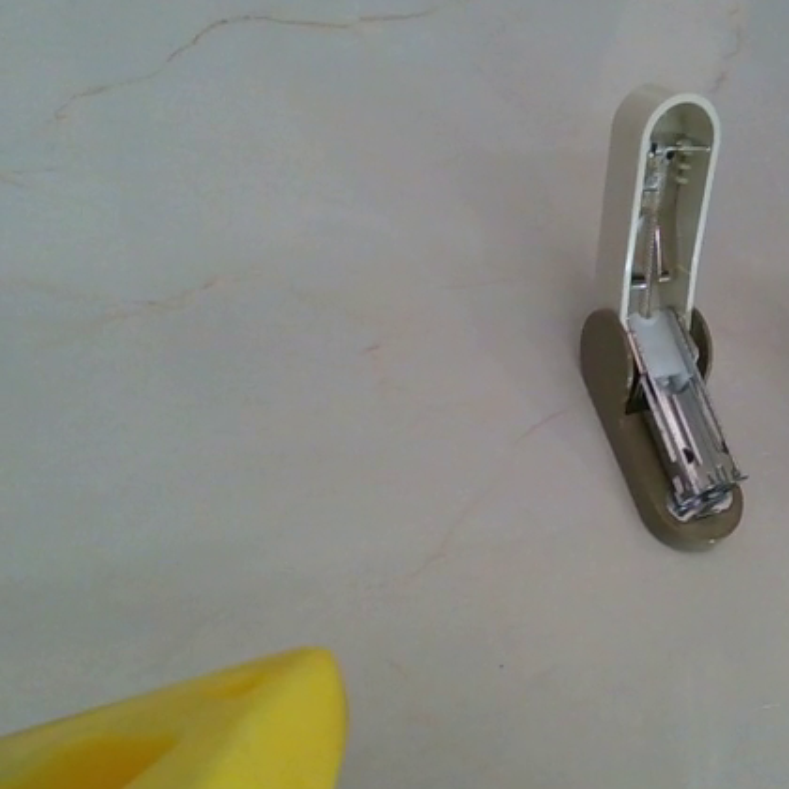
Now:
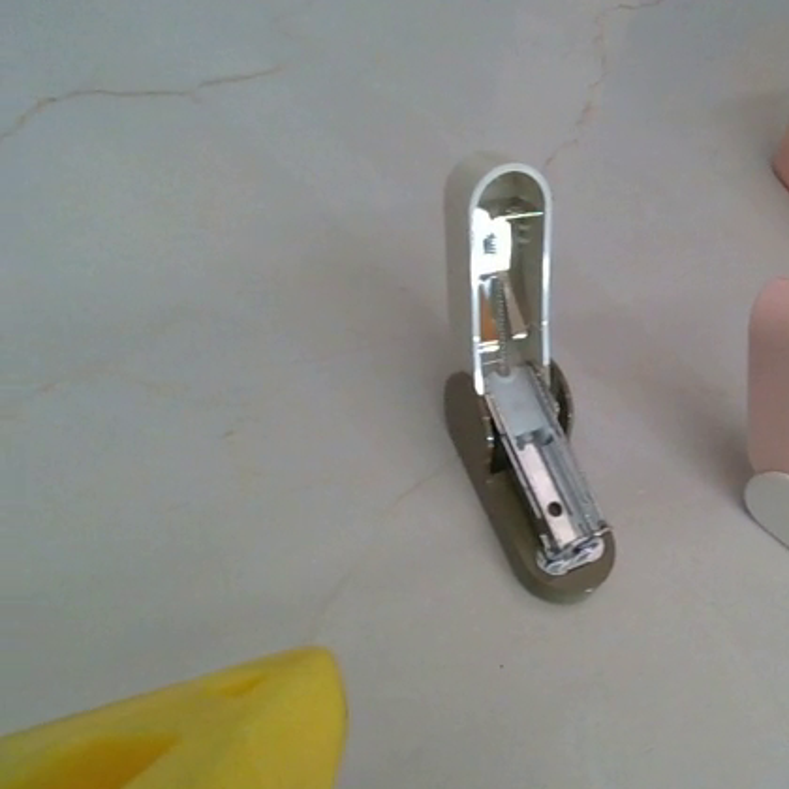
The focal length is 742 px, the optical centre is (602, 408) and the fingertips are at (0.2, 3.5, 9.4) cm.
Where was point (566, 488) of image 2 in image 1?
[696, 438]
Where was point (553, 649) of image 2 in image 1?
[675, 595]
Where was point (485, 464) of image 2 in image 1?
[621, 404]
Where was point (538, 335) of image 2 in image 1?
[684, 279]
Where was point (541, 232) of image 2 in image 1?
[705, 170]
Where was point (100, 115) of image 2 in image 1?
[267, 40]
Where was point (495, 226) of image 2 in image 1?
[657, 161]
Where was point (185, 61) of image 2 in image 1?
out of view
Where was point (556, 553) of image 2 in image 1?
[687, 498]
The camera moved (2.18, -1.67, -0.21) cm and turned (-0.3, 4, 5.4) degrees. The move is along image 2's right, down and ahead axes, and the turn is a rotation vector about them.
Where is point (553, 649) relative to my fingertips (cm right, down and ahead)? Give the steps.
In image 1: (675, 595)
Lens distortion: small
Corrected for the turn = (675, 595) rotated by (0.3, -4, -5.4) degrees = (640, 585)
Shift in x = 640 - 553 = 87 px
Pixels from centre = 640 - 602 = 38 px
Depth = (focal length × move right - pixels from centre × move ahead) / shift = (742 × 2.18 - 38 × (-0.21)) / 87 = (1617.56 - (-7.98)) / 87 = 1625.54 / 87 = 18.7 cm
Right of the camera = (x - centre x) × depth / focal length = (553 - 602) × 18.7 / 742 = -1.2 cm
Down from the camera = (y - centre y) × depth / focal length = (649 - 408) × 18.7 / 742 = 6.1 cm
Offset = (right, down, depth) - fingertips = (-1.2, 6.1, 18.7) - (0.2, 3.5, 9.4) = (-1.4, 2.6, 9.3) cm
Would closing now pinch that exact spot? no
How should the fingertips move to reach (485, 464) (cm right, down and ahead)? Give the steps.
In image 1: (621, 404)
Lens distortion: small
Corrected for the turn = (621, 404) rotated by (0.3, -4, -5.4) degrees = (569, 401)
Shift in x = 569 - 485 = 84 px
Pixels from centre = 569 - 602 = -33 px
Depth = (focal length × move right - pixels from centre × move ahead) / shift = (742 × 2.18 - (-33) × (-0.21)) / 84 = (1617.56 - 6.93) / 84 = 1610.63 / 84 = 19.2 cm
Right of the camera = (x - centre x) × depth / focal length = (485 - 602) × 19.2 / 742 = -3.0 cm
Down from the camera = (y - centre y) × depth / focal length = (464 - 408) × 19.2 / 742 = 1.4 cm
Offset = (right, down, depth) - fingertips = (-3.0, 1.4, 19.2) - (0.2, 3.5, 9.4) = (-3.2, -2.1, 9.8) cm
Would closing now pinch that exact spot? no
